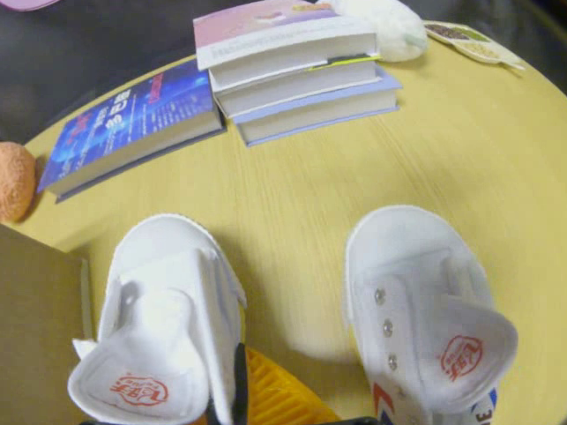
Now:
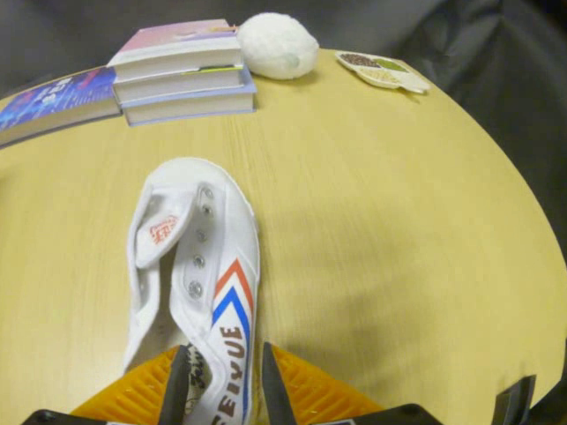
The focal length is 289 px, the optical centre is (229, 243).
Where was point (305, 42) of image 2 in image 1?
[414, 19]
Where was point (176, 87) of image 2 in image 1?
[301, 88]
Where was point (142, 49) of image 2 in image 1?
[230, 42]
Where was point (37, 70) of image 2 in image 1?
[75, 89]
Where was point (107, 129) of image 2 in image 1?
[215, 152]
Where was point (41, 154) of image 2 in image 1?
[137, 198]
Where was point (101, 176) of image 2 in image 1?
[248, 228]
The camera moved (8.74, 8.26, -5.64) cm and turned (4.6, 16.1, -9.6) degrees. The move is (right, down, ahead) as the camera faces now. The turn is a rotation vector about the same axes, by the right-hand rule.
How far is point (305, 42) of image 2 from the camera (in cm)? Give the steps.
Same point in image 1: (414, 19)
Lens distortion: too large to triangulate
Depth by eye ≈ 30.3 cm
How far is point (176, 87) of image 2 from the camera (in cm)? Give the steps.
Same point in image 1: (301, 88)
Lens distortion: too large to triangulate
Depth by eye ≈ 29.8 cm
